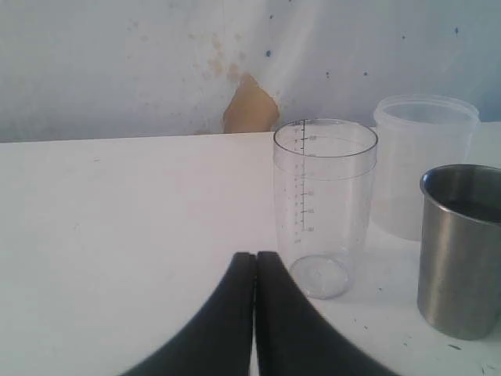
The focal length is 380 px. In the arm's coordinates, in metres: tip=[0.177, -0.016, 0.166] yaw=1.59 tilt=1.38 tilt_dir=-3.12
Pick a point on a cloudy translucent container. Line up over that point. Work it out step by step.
Cloudy translucent container: pixel (423, 160)
Going straight down, the gripper lands: below the image
Gap right in the image ≈ 0.163 m
Gap up in the image ≈ 0.236 m
Image right, in the arm's axes = (cos(yaw), sin(yaw)) = (cos(1.59), sin(1.59)) = (-0.019, 1.000)
Image up, in the arm's axes = (-sin(yaw), cos(yaw)) = (-1.000, -0.019)
Move = gap right * image right + gap up * image up = 0.163 * (-0.019, 1.000) + 0.236 * (-1.000, -0.019) = (-0.239, 0.159) m
Target = tip + move = (0.177, -0.016) + (-0.239, 0.159) = (-0.062, 0.143) m
Length of the move = sqrt((-0.239)^2 + 0.159^2) = 0.287 m
Lined up before the move (within 0.02 m)? 0.287 >= 0.02, so no
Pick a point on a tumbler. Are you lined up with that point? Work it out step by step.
Tumbler: pixel (462, 249)
Going straight down, the gripper lands: below the image
Gap right in the image ≈ 0.143 m
Gap up in the image ≈ 0.115 m
Image right, in the arm's axes = (cos(yaw), sin(yaw)) = (cos(1.59), sin(1.59)) = (-0.019, 1.000)
Image up, in the arm's axes = (-sin(yaw), cos(yaw)) = (-1.000, -0.019)
Move = gap right * image right + gap up * image up = 0.143 * (-0.019, 1.000) + 0.115 * (-1.000, -0.019) = (-0.118, 0.141) m
Target = tip + move = (0.177, -0.016) + (-0.118, 0.141) = (0.059, 0.125) m
Length of the move = sqrt((-0.118)^2 + 0.141^2) = 0.184 m
Lined up (within 0.02 m)? 0.184 >= 0.02, so no
